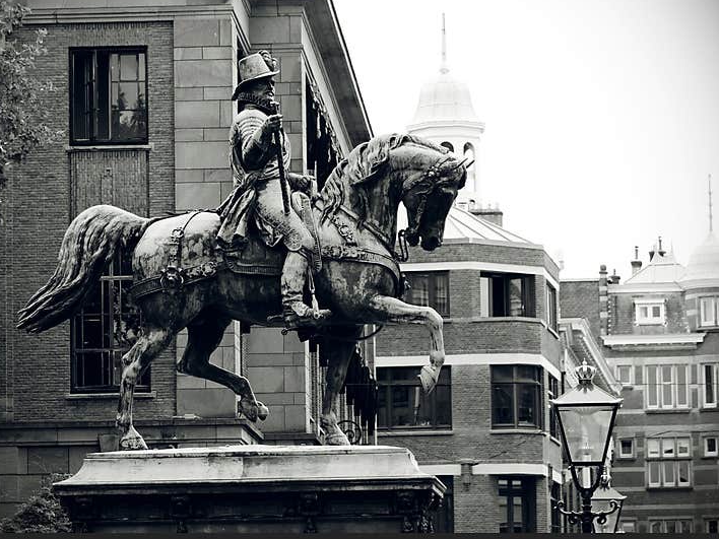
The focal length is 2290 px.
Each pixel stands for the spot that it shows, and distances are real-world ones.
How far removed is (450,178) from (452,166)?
4.6 inches

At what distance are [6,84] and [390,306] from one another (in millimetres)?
18931

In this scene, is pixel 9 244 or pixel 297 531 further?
pixel 9 244

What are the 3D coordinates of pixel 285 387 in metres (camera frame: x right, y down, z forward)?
(-1.61, 2.57, 50.05)

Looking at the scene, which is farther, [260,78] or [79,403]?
[79,403]

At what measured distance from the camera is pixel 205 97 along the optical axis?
155 ft

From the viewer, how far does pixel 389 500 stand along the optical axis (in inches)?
914

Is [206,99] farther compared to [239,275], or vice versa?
[206,99]

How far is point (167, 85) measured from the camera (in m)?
47.3

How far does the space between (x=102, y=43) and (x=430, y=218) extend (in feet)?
80.6

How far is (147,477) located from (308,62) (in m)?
30.9

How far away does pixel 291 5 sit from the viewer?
51241 mm

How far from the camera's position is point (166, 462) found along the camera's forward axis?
23295 millimetres

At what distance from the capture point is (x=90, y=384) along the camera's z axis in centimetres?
4676

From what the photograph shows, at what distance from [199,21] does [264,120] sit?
23.7 m

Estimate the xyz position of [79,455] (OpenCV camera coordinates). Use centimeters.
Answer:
(-565, 375, 4620)

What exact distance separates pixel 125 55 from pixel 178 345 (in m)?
6.20

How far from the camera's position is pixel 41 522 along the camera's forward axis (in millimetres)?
39857

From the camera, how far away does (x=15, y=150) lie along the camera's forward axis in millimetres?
42540

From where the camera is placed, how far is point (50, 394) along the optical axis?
153ft
